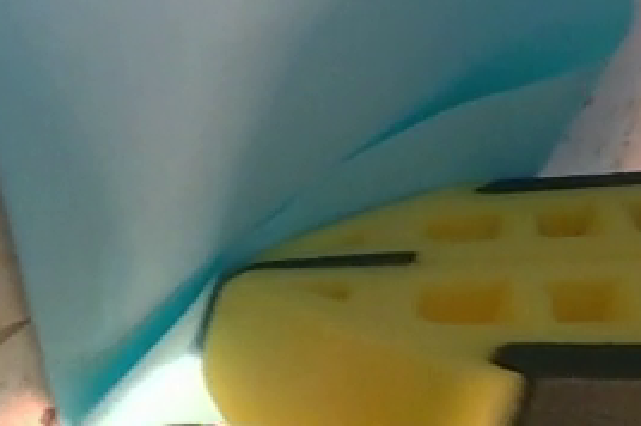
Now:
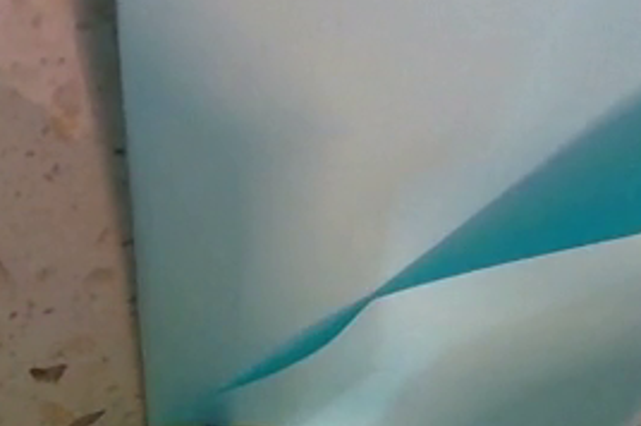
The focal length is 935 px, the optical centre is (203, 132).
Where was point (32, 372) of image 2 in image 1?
out of view
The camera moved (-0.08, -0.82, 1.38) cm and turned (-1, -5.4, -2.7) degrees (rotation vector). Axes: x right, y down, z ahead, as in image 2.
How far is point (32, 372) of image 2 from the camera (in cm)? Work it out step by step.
In image 1: out of view, so can't triangulate
Estimated depth ~ 7.9 cm
